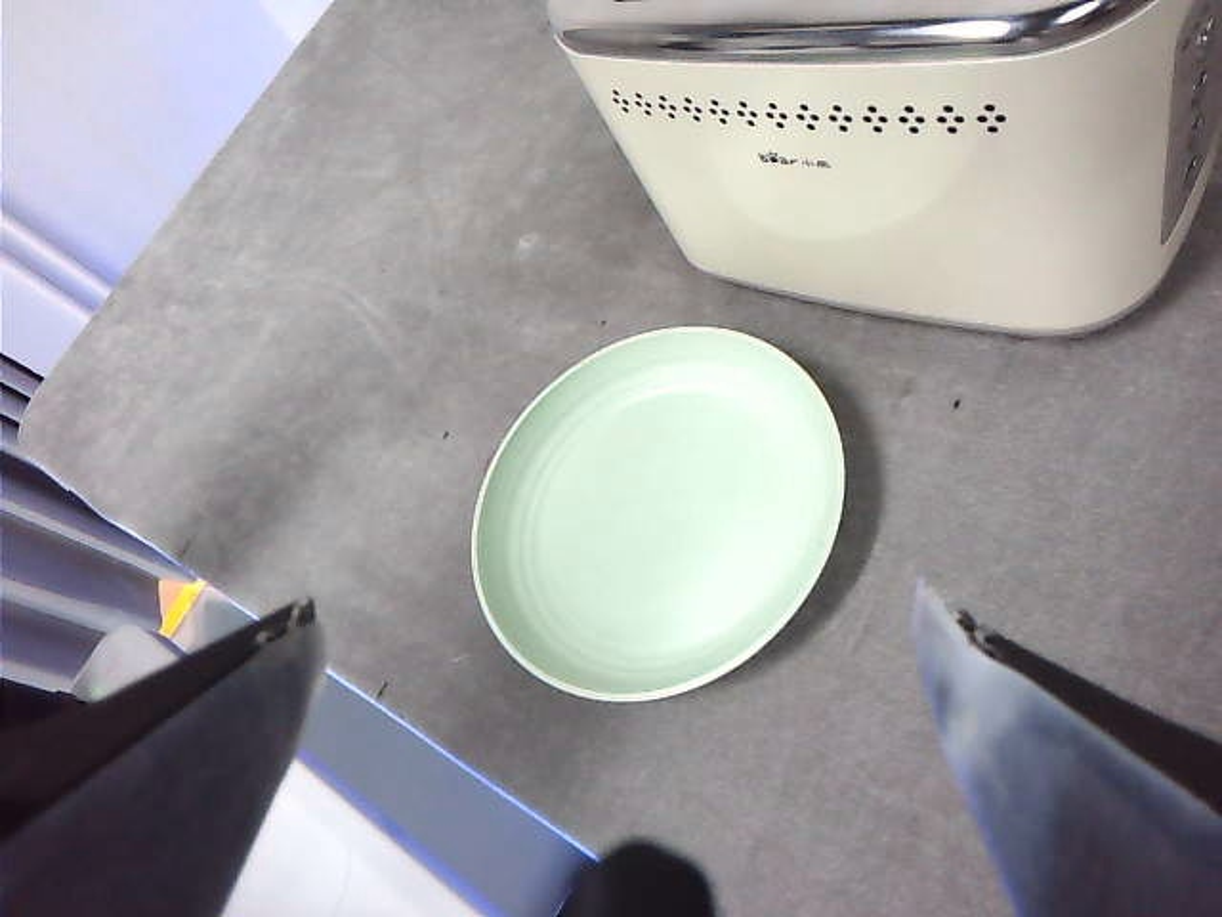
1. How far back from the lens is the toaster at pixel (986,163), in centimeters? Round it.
30 centimeters.
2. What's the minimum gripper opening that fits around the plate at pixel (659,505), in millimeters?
198 millimeters.
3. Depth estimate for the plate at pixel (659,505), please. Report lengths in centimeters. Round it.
44 centimeters.
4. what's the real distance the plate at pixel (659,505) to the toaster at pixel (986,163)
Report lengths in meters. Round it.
0.22 meters.
